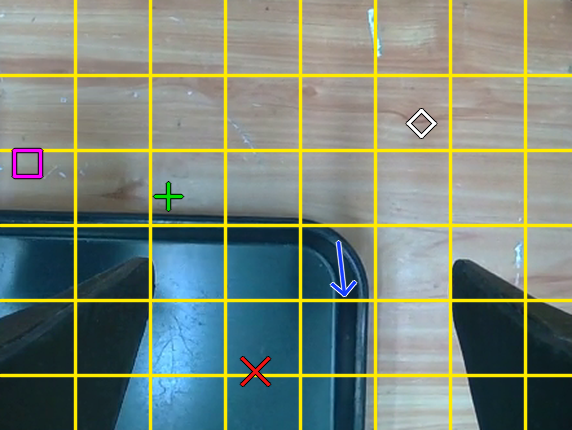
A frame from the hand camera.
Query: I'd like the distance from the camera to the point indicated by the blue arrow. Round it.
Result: 10 inches
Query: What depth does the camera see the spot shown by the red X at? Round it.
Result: 11 inches
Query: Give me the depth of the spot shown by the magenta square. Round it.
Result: 11 inches
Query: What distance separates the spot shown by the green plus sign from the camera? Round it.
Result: 11 inches
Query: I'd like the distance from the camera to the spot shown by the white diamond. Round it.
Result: 10 inches
